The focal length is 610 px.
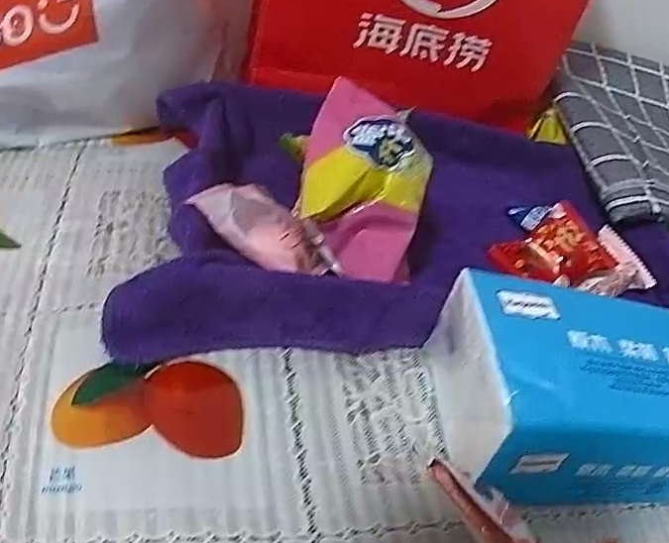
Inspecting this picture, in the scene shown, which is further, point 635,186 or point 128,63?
point 635,186

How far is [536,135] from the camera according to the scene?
49.2 centimetres

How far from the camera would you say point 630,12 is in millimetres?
540

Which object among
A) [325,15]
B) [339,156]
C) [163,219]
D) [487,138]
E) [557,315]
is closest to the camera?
[557,315]

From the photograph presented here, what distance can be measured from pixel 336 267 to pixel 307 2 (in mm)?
201

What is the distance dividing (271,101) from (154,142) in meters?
0.084

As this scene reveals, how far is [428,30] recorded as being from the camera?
16.13 inches

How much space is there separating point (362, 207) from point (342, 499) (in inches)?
5.59

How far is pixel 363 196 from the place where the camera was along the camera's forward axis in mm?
300

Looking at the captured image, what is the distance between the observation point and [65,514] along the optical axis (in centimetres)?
19.8

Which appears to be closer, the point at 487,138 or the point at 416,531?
the point at 416,531

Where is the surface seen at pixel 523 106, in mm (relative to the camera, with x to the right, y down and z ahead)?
(145, -139, 462)

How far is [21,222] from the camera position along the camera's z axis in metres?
0.319

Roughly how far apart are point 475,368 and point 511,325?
2.3 cm

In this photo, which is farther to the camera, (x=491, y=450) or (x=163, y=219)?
(x=163, y=219)

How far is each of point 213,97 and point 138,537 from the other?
0.944 ft

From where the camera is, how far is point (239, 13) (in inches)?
18.82

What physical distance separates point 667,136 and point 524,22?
0.703ft

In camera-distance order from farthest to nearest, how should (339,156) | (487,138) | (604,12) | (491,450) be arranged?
(604,12), (487,138), (339,156), (491,450)

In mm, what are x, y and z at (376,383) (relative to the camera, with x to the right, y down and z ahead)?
(19, 52, 278)

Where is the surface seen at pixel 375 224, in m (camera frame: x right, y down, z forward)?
(0.020, -0.024, 0.305)

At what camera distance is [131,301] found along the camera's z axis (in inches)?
9.99

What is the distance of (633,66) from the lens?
546mm
